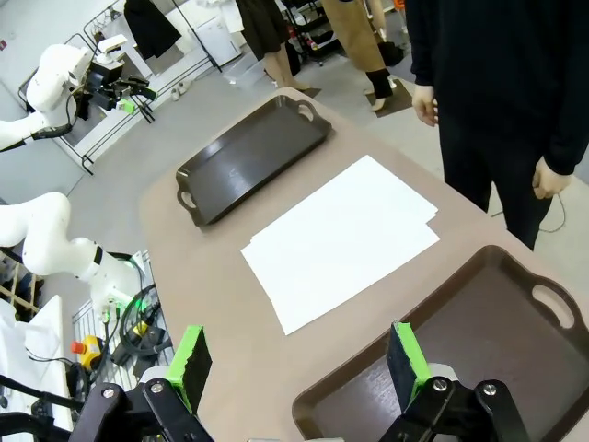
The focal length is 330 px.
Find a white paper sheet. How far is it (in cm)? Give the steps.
Location: (351, 234)
Edges: (264, 289), (414, 190)
Size in pixels = √((414 − 264)² + (289 − 190)²) = 180 px
Real size ≈ 32.8 cm
Depth = focal length × real size / size in pixels = 330 × 32.8 / 180 = 60.1 cm
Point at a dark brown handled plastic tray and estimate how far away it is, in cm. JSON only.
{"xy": [481, 326], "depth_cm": 40.2}
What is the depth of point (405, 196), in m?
0.583
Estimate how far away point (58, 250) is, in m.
0.696
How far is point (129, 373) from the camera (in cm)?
79.1
